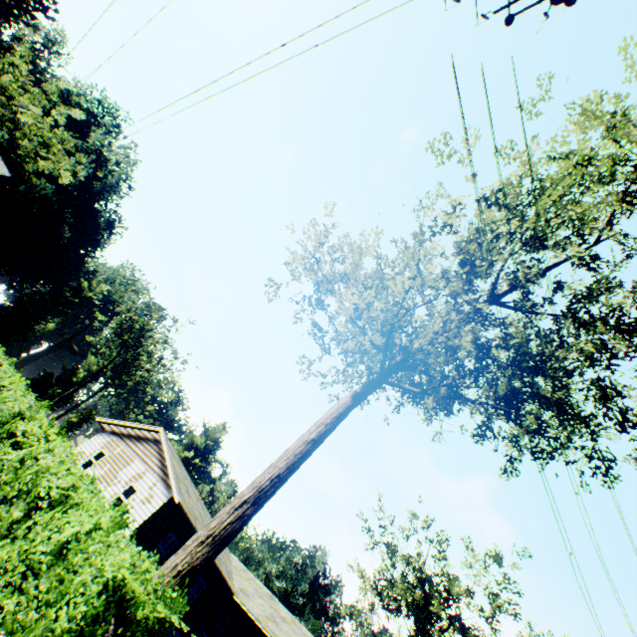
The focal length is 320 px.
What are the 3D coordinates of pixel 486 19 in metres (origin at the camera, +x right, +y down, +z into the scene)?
(3.14, -5.61, 5.97)

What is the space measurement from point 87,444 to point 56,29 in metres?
74.2

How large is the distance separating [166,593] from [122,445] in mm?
22329

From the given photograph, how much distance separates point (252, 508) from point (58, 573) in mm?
4198

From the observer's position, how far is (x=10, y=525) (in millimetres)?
4578

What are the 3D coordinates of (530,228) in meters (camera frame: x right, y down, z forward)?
(6.88, -2.91, 10.30)

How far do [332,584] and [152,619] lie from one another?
81.0m

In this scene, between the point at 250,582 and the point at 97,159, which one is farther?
the point at 97,159

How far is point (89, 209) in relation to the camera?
56.8m

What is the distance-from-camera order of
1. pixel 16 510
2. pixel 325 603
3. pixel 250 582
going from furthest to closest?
pixel 325 603 → pixel 250 582 → pixel 16 510

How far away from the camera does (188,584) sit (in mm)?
6020

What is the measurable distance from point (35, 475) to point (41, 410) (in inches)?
86.0

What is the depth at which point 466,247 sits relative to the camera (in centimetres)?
774

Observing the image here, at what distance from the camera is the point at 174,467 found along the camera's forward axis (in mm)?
19766

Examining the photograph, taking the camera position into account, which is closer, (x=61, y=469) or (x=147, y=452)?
(x=61, y=469)

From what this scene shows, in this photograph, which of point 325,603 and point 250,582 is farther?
point 325,603

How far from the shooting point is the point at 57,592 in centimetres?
335

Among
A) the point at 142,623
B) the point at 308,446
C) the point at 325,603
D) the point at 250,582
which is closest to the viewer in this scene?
the point at 142,623

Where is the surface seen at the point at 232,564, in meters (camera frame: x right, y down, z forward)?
(-7.11, 20.34, 26.30)

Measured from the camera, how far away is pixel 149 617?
370cm

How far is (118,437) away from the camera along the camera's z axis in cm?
2305

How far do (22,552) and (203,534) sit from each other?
338 cm

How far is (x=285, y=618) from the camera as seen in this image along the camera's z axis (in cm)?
2273
